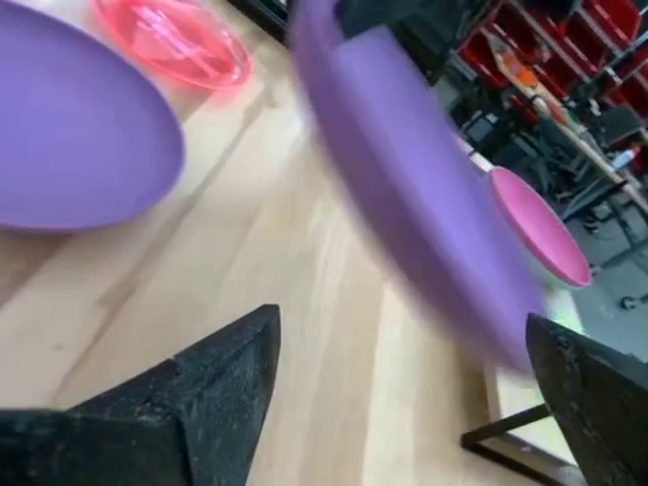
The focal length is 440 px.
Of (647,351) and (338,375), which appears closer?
(338,375)

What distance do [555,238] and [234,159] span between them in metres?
0.446

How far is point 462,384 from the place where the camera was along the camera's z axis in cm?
40.5

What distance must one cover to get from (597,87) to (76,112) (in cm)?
405.6

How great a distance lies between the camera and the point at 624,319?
3.278m

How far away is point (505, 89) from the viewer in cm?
285.0

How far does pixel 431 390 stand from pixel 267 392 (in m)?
0.313

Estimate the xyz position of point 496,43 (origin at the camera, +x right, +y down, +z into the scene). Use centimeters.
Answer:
(120.3, -139.0, 296.4)

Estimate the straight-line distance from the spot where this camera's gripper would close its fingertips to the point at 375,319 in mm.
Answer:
286

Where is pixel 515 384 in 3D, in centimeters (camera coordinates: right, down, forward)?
(16.9, 12.4, 37.1)

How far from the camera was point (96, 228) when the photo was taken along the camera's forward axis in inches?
11.23

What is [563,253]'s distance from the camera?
563 mm

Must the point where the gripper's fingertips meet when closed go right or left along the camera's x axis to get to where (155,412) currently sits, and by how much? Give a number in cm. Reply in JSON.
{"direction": "left", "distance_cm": 4.1}

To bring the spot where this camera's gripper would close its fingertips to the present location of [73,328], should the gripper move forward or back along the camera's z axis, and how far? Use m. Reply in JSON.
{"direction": "forward", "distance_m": 0.135}

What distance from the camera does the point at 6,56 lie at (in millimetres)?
312

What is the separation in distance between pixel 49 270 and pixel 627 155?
3607 mm

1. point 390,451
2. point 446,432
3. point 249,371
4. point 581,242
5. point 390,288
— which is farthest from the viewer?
point 581,242

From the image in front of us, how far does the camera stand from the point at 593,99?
3.300m

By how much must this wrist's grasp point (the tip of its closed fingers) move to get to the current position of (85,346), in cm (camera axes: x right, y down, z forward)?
(-14.6, 3.6, 13.4)

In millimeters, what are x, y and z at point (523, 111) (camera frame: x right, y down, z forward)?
(1354, -894, 2873)

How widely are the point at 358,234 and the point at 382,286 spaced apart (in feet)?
0.202

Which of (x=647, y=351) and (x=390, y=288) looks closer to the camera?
(x=390, y=288)

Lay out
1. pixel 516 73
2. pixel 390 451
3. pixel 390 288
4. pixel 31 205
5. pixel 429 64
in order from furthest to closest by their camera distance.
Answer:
pixel 516 73 > pixel 429 64 > pixel 390 288 > pixel 390 451 > pixel 31 205

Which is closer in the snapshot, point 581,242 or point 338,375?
point 338,375

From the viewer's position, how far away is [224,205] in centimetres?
36.1

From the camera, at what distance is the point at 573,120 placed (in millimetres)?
2972

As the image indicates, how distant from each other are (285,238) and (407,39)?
0.335 metres
